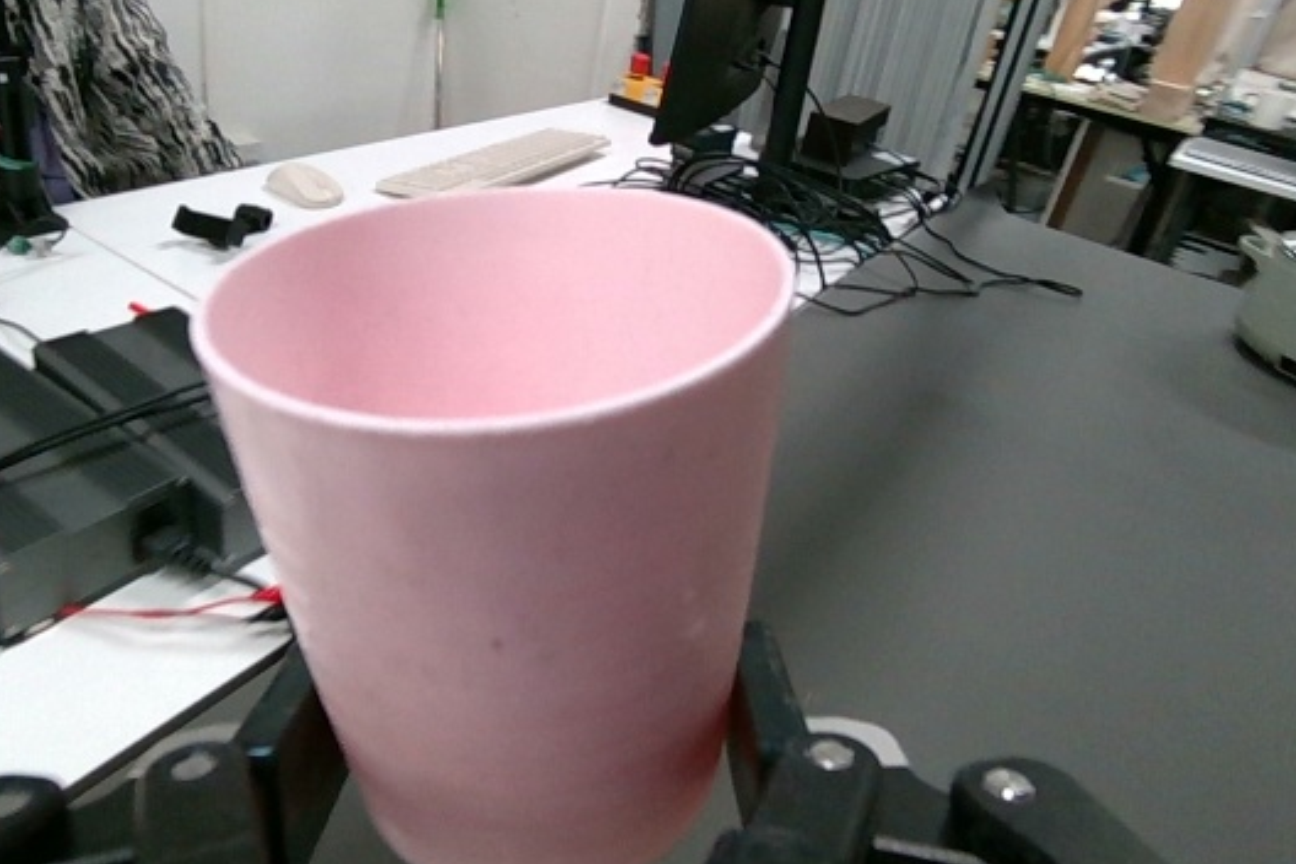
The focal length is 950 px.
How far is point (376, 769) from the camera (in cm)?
12.4
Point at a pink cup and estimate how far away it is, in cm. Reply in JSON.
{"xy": [570, 533], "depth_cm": 9.3}
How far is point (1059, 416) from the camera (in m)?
0.957
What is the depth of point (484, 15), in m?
2.725
